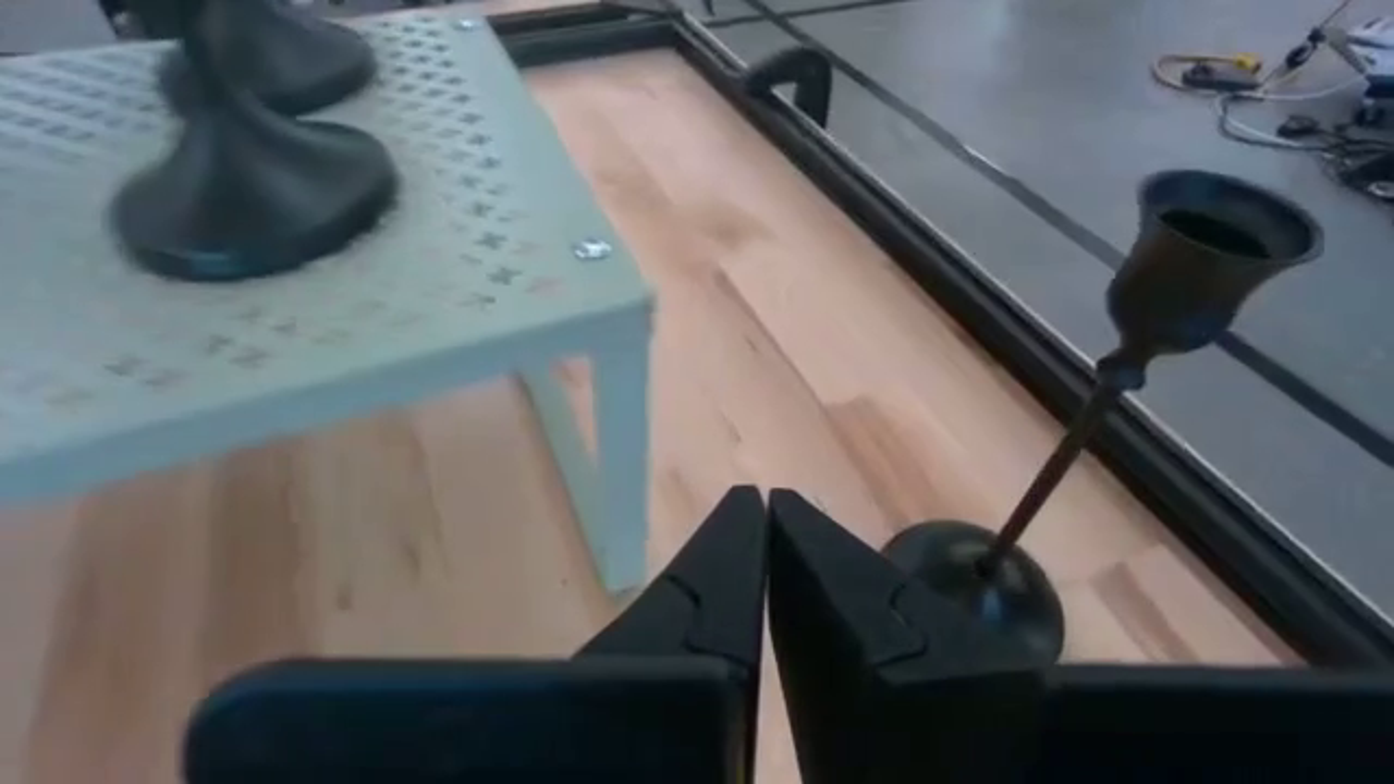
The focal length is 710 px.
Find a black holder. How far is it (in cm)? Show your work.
Location: (273, 186)
Opposite edges: (160, 274), (280, 115)
Apparent span = √((280 − 160)² + (274 − 115)²) = 199 px
Real span ≈ 4.9 cm
Distance from the camera = focal length × real span / apparent span = 710 × 4.9 / 199 = 17.5 cm
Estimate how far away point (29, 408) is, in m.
0.14
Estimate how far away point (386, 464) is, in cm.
30.2
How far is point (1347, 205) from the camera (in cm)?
223.6
